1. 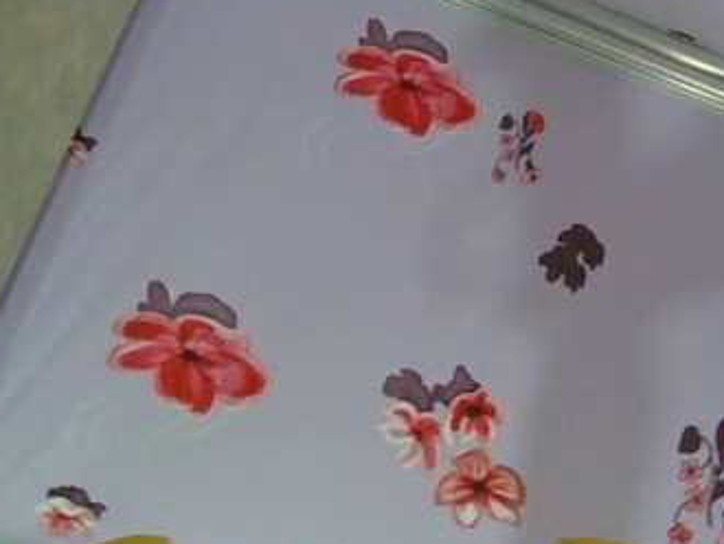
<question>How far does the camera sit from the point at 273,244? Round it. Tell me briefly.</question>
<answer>The point at 273,244 sits about 67 centimeters away.</answer>
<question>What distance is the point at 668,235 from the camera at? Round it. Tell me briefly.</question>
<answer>72 centimeters.</answer>
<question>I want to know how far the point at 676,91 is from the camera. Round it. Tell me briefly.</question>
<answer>Looks like 73 centimeters.</answer>
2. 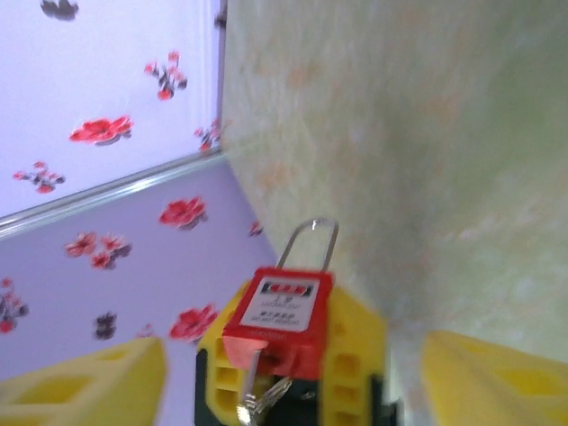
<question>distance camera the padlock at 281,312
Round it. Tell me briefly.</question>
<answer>It's roughly 14 centimeters from the lens.</answer>
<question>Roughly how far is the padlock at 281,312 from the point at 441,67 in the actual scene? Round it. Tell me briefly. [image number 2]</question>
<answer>I get 21 centimeters.</answer>
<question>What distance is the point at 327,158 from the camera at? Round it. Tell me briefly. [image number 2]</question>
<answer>About 43 centimeters.</answer>
